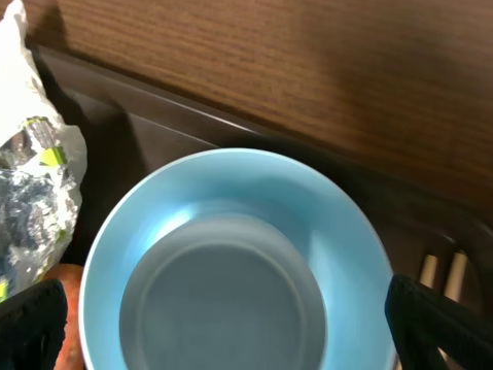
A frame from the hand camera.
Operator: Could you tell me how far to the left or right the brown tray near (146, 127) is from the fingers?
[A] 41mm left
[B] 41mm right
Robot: [A] 41mm left
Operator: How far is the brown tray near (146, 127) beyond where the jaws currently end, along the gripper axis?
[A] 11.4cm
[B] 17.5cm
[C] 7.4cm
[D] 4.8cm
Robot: [A] 11.4cm
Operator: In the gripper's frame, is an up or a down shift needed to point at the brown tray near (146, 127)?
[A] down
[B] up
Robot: [B] up
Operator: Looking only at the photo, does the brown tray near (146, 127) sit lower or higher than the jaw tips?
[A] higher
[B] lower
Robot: [A] higher
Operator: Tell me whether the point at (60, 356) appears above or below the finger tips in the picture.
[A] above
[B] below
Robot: [B] below
